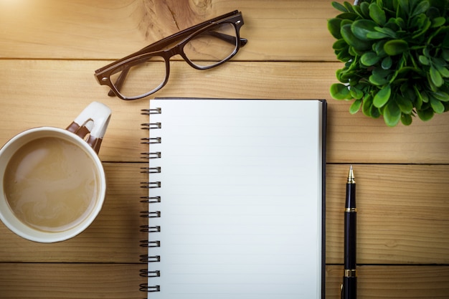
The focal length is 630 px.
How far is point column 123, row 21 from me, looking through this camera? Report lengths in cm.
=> 56.6 cm.
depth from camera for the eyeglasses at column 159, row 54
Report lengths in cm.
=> 55.0 cm.
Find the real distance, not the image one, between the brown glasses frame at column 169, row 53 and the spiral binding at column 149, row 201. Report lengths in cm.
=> 13.0 cm.
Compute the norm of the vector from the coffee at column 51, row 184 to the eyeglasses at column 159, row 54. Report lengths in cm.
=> 14.4 cm.
